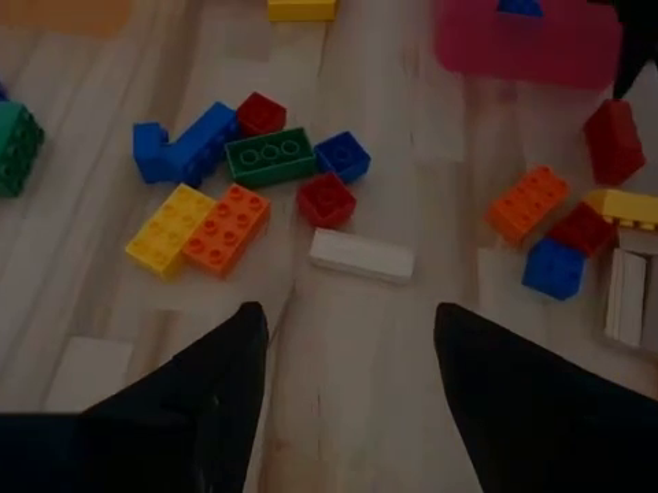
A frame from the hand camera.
Out of the spot at (187, 325) and the spot at (458, 189), closest to the camera is the spot at (187, 325).
For the spot at (594, 367) versus the spot at (151, 88), the deeper object is the spot at (151, 88).
Taking depth into account, the spot at (303, 282) and the spot at (252, 121) are 5 in apart.
The spot at (303, 282) is at a depth of 12 in.
Out of the spot at (521, 39) and the spot at (252, 121), closest to the camera is the spot at (252, 121).
The Euclidean distance from the spot at (187, 325) to the spot at (458, 189) measures 9 in.
